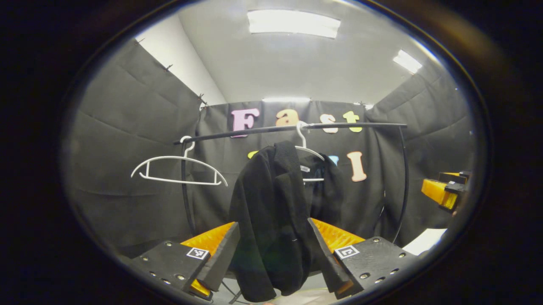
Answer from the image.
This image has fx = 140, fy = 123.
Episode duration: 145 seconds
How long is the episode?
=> The episode is 145 seconds long.
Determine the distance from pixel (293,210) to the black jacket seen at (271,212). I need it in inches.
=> The distance is about 1.9 inches.
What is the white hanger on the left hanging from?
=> The white hanger on the left is hanging from a black rod.
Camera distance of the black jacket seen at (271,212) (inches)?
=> Roughly 10.5 inches from the viewpoint.
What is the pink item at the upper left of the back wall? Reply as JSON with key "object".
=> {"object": "letter F"}
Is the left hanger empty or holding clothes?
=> The left hanger is empty.
